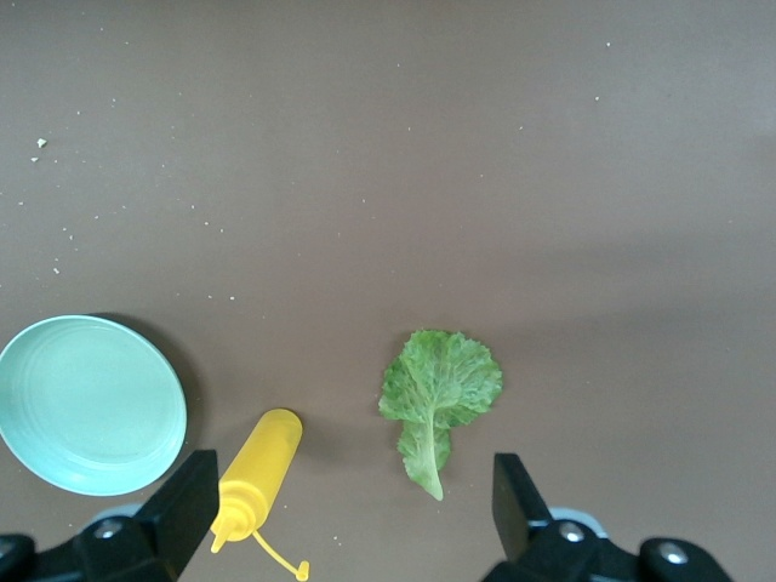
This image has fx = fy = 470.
Query: If only the yellow squeeze bottle at <257, 471> can be moved, which way, left or right, should it go in the camera image to line up with the gripper?
Result: right
Query: Would moving the gripper right in the camera's view bring it closer to the yellow squeeze bottle at <257, 471>?
Result: no
